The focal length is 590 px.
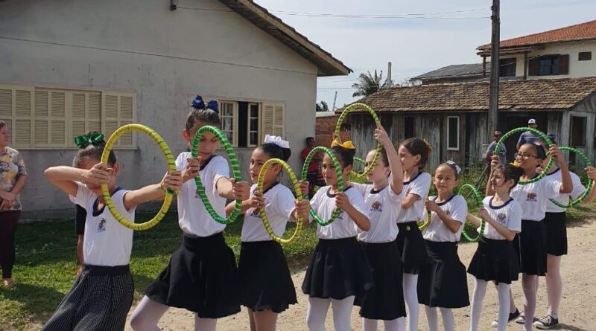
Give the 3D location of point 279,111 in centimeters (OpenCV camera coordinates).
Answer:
(-50, -148, 1611)

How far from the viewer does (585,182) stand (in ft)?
62.4

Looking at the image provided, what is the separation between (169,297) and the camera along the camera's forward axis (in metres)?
4.20

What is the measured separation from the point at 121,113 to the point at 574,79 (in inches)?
726

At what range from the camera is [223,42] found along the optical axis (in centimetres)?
1480

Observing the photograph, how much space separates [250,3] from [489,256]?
33.6 feet

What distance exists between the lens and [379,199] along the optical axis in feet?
16.9

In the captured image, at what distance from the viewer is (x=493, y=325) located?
6.55m

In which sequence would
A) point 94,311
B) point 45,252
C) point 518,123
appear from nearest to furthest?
point 94,311 < point 45,252 < point 518,123

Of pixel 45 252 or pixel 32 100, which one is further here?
pixel 32 100

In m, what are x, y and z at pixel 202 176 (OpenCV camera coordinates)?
(-0.71, 0.08, 4.39)

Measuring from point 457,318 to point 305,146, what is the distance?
1032 centimetres

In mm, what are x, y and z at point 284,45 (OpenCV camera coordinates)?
(-351, -3253, 16000)

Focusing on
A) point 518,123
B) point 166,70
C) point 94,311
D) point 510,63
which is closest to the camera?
point 94,311

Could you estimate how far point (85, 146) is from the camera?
4.28 meters

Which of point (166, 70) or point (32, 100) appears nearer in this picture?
point (32, 100)

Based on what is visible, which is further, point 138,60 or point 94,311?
point 138,60

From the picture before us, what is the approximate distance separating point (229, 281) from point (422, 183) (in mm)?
2093

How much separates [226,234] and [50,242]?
9.44 feet

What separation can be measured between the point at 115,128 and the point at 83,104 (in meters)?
0.88

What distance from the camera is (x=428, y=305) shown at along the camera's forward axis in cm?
555

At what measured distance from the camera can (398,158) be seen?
484cm

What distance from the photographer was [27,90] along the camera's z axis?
11.5 metres
